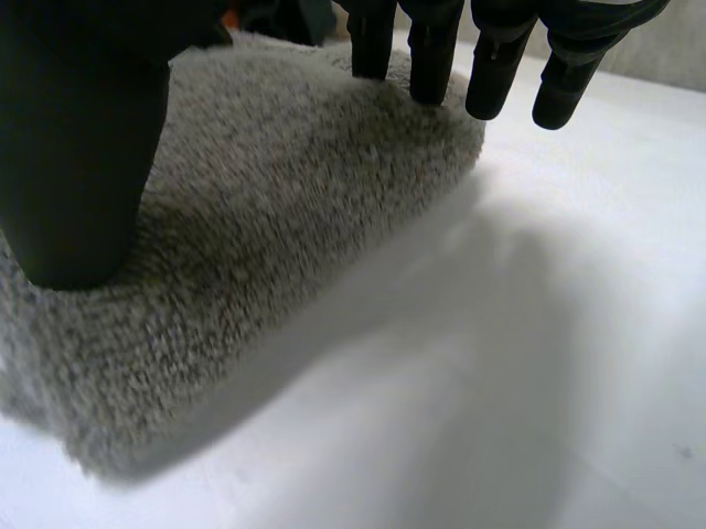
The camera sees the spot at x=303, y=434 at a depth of 11.8 centimetres.
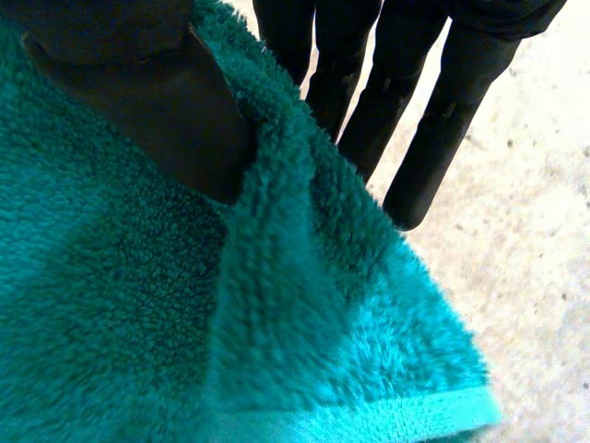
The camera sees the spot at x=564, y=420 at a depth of 54.0 centimetres.
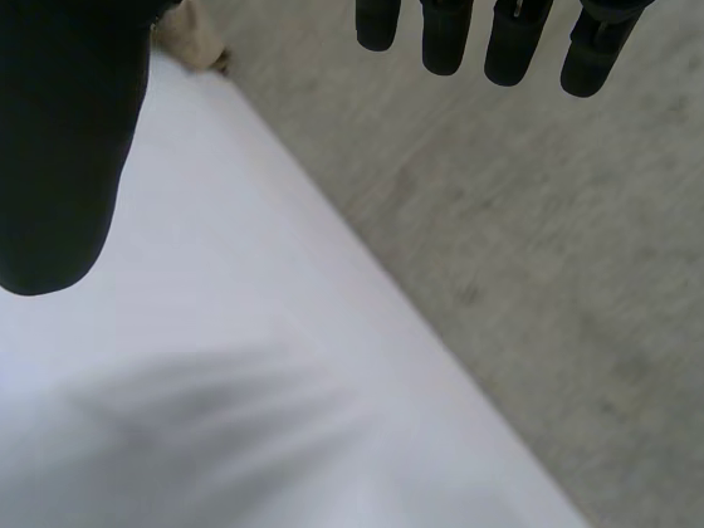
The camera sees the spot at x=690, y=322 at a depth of 54.6 centimetres.
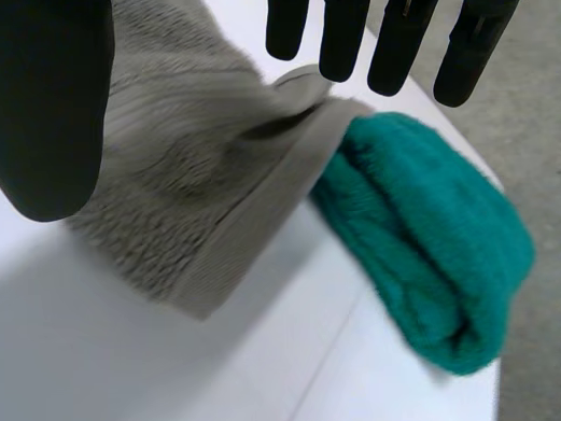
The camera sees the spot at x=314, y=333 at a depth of 22.5 centimetres.
